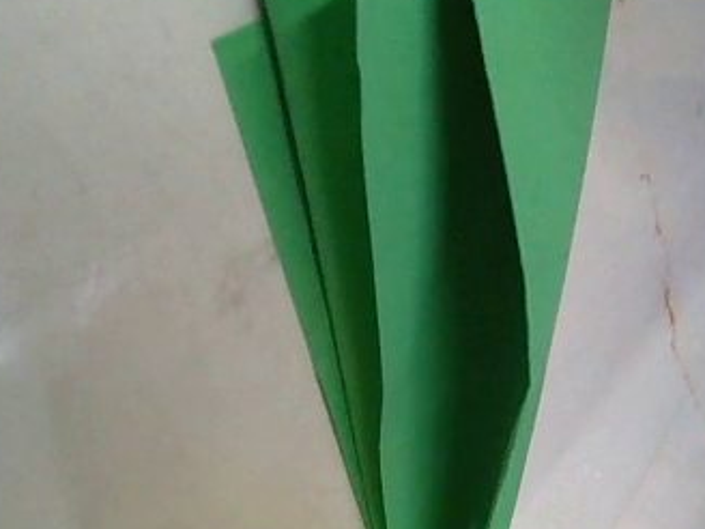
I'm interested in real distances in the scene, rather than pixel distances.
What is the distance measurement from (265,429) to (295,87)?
0.03m

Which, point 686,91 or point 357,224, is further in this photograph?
point 686,91

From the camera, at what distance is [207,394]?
6.1 centimetres

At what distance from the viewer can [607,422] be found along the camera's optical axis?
0.12 m

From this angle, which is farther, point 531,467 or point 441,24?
point 531,467

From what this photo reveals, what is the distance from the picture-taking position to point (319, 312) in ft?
0.22

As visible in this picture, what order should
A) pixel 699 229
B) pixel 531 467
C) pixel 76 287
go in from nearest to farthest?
pixel 76 287
pixel 531 467
pixel 699 229

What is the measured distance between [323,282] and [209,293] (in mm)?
10

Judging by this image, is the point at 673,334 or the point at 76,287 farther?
the point at 673,334

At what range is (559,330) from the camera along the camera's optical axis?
0.328 feet

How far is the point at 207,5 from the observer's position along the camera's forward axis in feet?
0.18

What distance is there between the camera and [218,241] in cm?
5.9

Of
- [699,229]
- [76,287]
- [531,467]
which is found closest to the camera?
[76,287]

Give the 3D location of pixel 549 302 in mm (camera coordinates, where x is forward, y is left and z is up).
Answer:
(85, -20, -4)

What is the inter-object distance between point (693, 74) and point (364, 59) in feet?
0.22

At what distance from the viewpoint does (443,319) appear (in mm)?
77

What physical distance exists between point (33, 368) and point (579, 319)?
0.229 ft

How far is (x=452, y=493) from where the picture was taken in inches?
3.36

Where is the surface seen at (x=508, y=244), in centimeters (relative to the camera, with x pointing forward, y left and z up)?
(8.1, -1.5, 0.2)

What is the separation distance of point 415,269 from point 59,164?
0.03 metres

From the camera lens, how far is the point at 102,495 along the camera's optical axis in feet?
0.19

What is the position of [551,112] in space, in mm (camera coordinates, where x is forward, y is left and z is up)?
(78, -18, 14)

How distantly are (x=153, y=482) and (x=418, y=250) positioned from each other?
29mm
